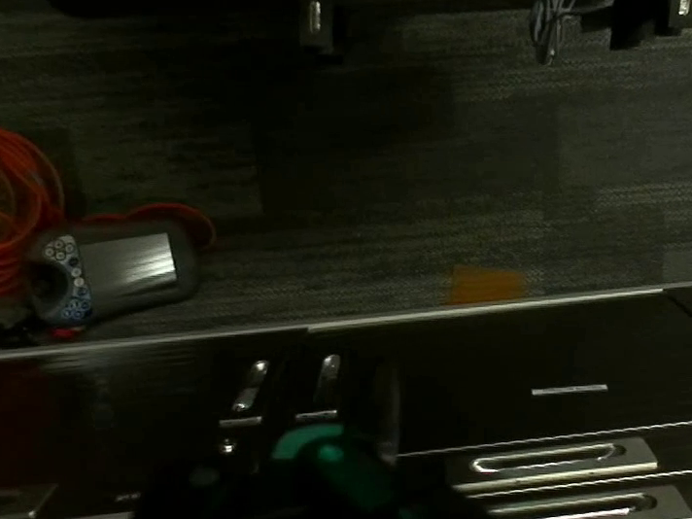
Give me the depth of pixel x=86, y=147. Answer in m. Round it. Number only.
1.29
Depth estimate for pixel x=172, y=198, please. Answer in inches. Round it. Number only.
51
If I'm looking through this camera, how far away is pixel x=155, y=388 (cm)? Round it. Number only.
99
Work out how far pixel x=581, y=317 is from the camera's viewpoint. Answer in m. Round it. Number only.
1.01
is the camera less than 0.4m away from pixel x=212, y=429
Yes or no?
No
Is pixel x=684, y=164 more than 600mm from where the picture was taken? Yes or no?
Yes
